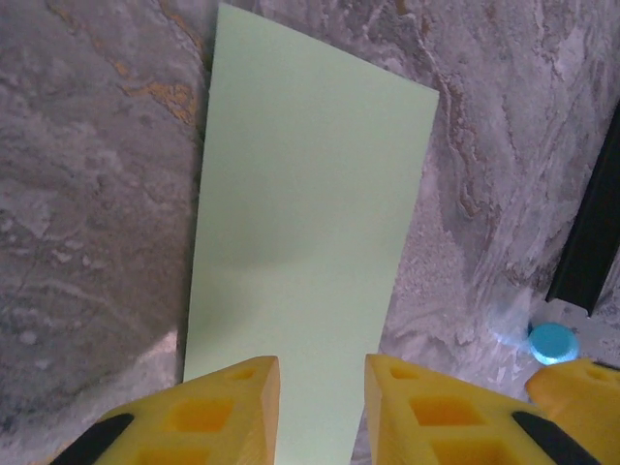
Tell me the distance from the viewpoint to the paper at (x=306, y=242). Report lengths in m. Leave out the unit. 0.119
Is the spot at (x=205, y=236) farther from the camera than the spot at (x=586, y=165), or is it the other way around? spot at (x=586, y=165)
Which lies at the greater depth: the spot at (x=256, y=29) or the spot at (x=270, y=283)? spot at (x=270, y=283)
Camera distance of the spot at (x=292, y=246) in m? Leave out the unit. 0.115
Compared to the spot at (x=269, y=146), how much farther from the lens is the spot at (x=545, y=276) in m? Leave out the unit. 0.287
